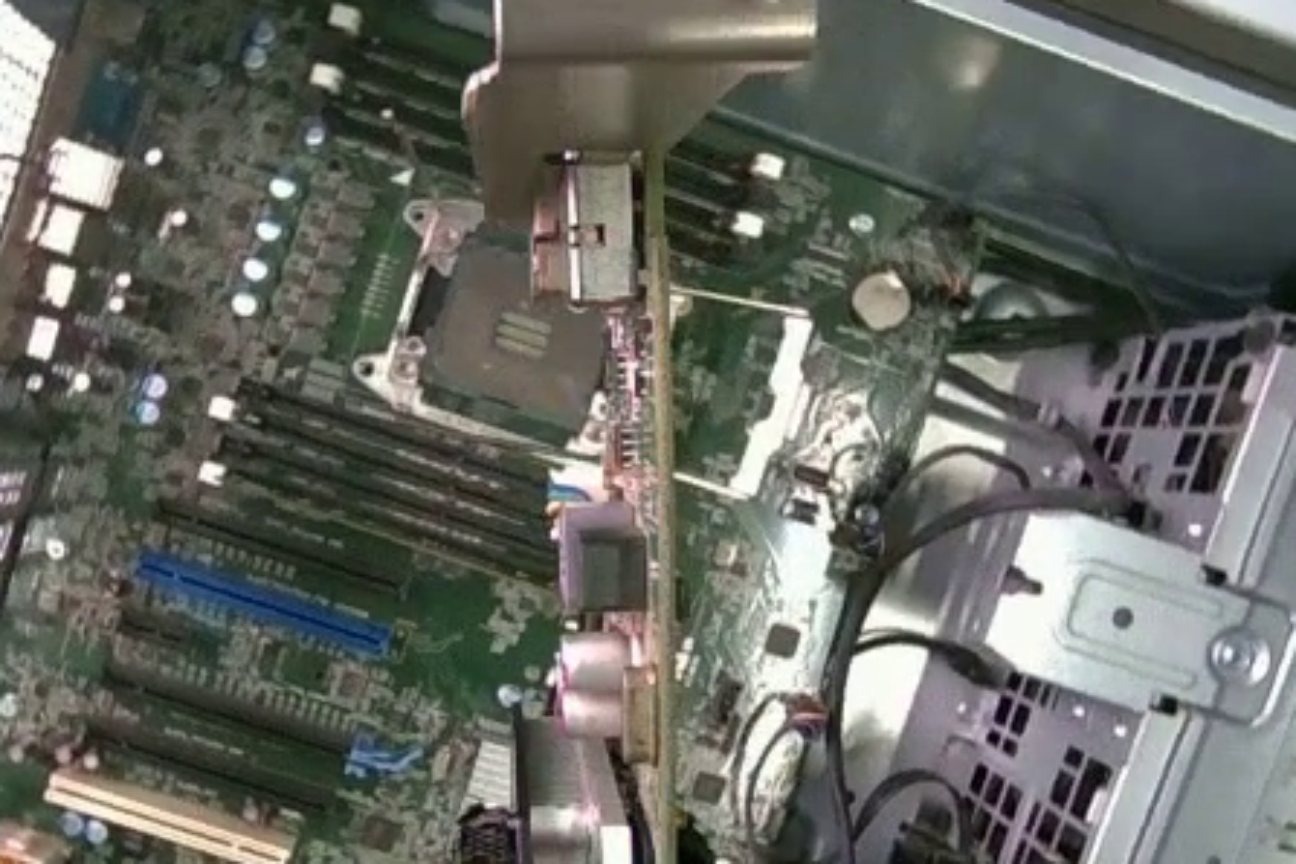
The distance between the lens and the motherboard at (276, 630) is 39.8 centimetres.
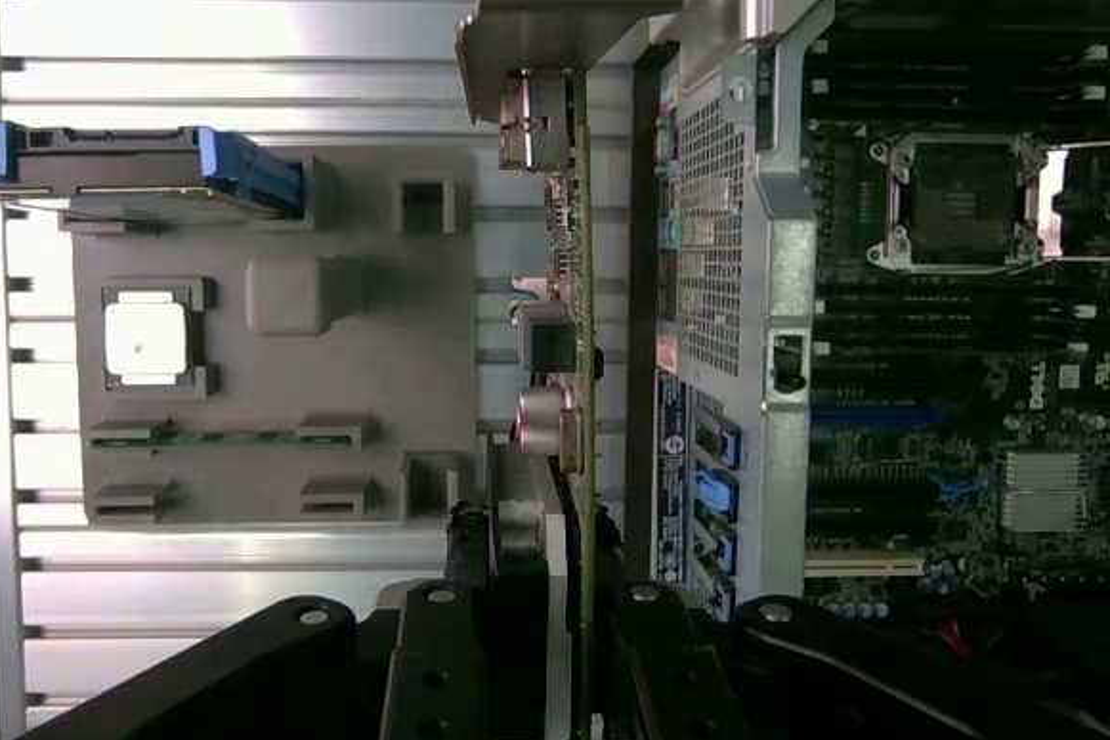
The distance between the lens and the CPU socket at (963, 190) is 40.3 centimetres.
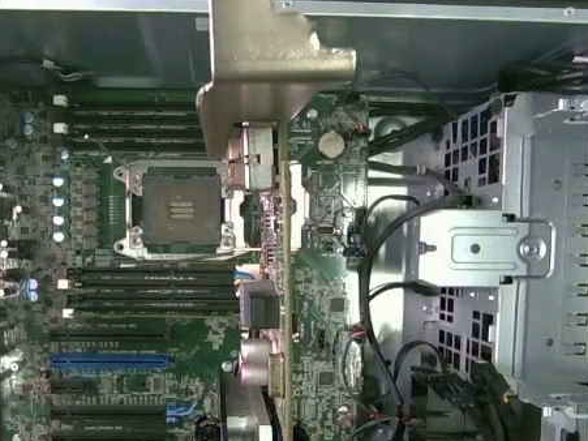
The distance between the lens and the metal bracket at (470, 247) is 31.9 centimetres.
